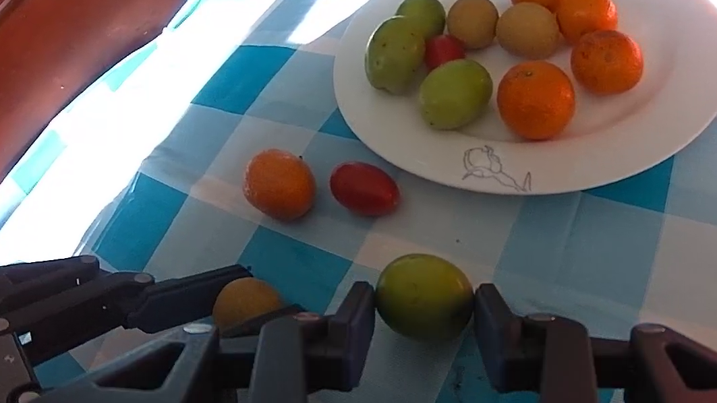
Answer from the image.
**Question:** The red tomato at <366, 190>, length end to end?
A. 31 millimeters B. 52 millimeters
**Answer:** A.

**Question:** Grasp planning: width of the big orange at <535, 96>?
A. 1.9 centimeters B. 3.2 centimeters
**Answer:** B.

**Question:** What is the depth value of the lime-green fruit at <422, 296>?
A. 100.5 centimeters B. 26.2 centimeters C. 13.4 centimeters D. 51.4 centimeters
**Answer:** C.

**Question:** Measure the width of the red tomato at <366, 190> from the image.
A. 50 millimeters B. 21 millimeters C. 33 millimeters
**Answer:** B.

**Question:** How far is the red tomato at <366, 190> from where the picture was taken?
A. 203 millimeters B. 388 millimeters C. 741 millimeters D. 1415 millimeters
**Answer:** A.

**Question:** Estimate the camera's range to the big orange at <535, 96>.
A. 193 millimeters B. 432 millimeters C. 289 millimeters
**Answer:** A.

